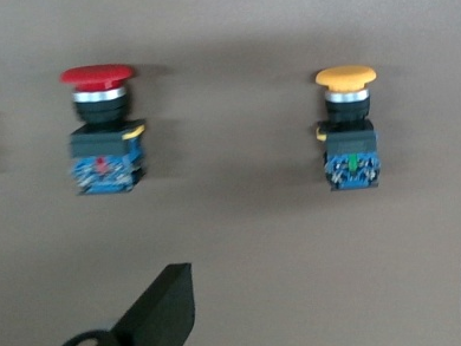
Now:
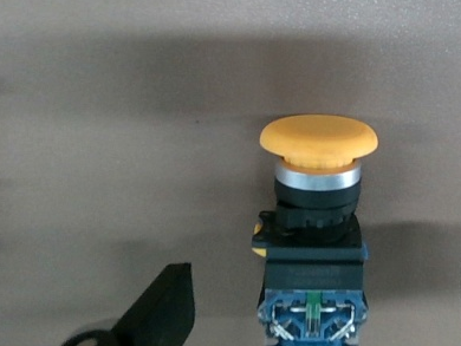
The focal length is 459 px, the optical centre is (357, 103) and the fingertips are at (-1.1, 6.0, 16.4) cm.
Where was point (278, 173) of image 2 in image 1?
[326, 96]
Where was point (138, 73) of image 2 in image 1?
[238, 54]
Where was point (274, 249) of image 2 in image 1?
[330, 134]
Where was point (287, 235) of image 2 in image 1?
[336, 126]
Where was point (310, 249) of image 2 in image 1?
[348, 132]
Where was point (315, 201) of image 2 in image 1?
[347, 107]
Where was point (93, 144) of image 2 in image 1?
[221, 96]
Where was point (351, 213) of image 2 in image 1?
[367, 112]
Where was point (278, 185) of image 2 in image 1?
[327, 103]
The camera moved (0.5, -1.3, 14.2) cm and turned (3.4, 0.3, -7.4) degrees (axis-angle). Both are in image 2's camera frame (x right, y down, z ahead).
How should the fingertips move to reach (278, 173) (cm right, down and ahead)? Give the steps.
Same point in image 1: (326, 96)
Lens distortion: small
With the camera's turn undone = (326, 96) rotated by (-3.4, -0.3, 7.4) degrees = (323, 119)
Parallax in y = 119 - 173 = -54 px
Pixels from centre = 119 - 103 = 16 px
Depth = (focal length · move down - pixels from centre · move ahead) / parallax = (459 · (-1.3) - 16 · 14.2) / (-54) = (-596.7 - 227.2) / (-54) = -823.9 / (-54) = 15.3 cm
Right of the camera = (x - centre x) · depth / focal length = (278 - 357) · 15.3 / 459 = -2.6 cm
Down from the camera = (y - centre y) · depth / focal length = (173 - 103) · 15.3 / 459 = 2.3 cm
Offset = (right, down, depth) - fingertips = (-2.6, 2.3, 15.3) - (-1.1, 6.0, 16.4) = (-1.5, -3.7, -1.1) cm
Between the fingers? no
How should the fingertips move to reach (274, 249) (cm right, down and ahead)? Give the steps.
Same point in image 1: (330, 134)
Lens distortion: small
With the camera's turn undone = (330, 134) rotated by (-3.4, -0.3, 7.4) degrees = (322, 158)
Parallax in y = 158 - 249 = -91 px
Pixels from centre = 158 - 103 = 55 px
Depth = (focal length · move down - pixels from centre · move ahead) / parallax = (459 · (-1.3) - 55 · 14.2) / (-91) = (-596.7 - 781) / (-91) = -1377.7 / (-91) = 15.1 cm
Right of the camera = (x - centre x) · depth / focal length = (274 - 357) · 15.1 / 459 = -2.7 cm
Down from the camera = (y - centre y) · depth / focal length = (249 - 103) · 15.1 / 459 = 4.8 cm
Offset = (right, down, depth) - fingertips = (-2.7, 4.8, 15.1) - (-1.1, 6.0, 16.4) = (-1.6, -1.2, -1.3) cm
Between the fingers? maybe
